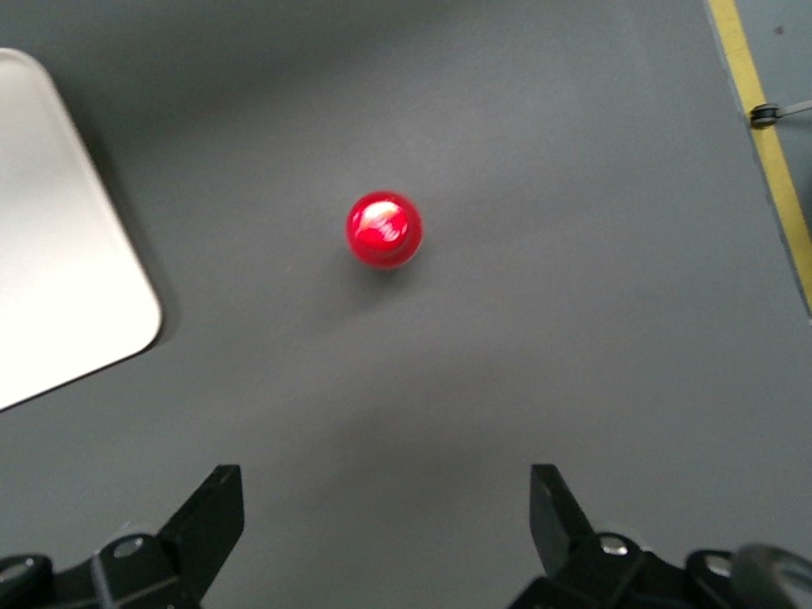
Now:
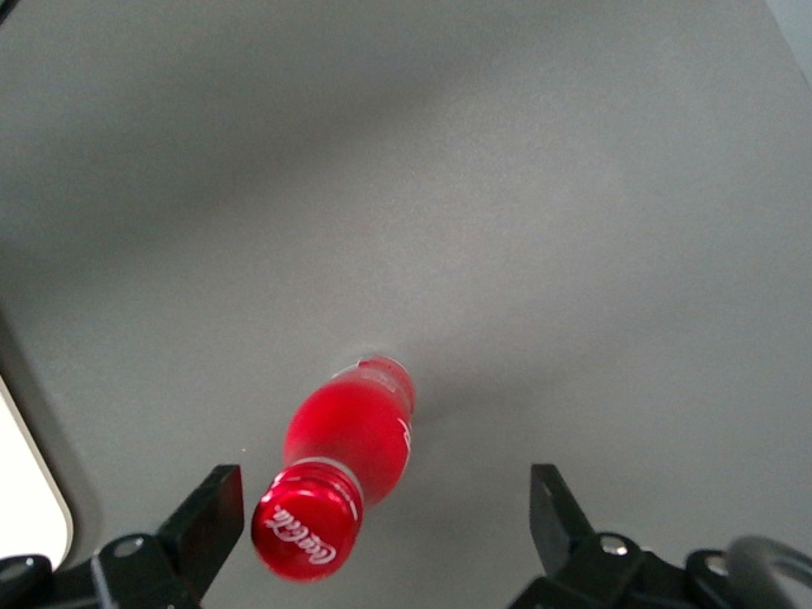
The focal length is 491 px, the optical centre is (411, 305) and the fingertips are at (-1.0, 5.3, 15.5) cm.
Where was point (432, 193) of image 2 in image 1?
[440, 89]
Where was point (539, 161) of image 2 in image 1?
[520, 72]
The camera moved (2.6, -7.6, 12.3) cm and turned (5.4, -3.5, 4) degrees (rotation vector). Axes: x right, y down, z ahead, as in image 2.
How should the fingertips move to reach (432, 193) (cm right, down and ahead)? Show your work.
Same point in image 1: (440, 89)
Lens distortion: small
With the camera's turn undone = (440, 89) rotated by (-5.4, 3.5, -4) degrees = (456, 139)
Parallax in y = 139 − 193 = -54 px
Pixels from centre = 139 − 305 = -166 px
Depth = (focal length × move down − pixels from centre × move ahead) / parallax = (491 × (-7.6) − (-166) × 12.3) / (-54) = (-3731.6 − (-2041.8)) / (-54) = -1689.8 / (-54) = 31.3 cm
Right of the camera = (x − centre x) × depth / focal length = (432 − 411) × 31.3 / 491 = 1.3 cm
Down from the camera = (y − centre y) × depth / focal length = (193 − 305) × 31.3 / 491 = -7.1 cm
From the fingertips = (right, down, depth) − fingertips = (1.3, -7.1, 31.3) − (-1.0, 5.3, 15.5) = (2.3, -12.4, 15.8) cm
Between the fingers? no
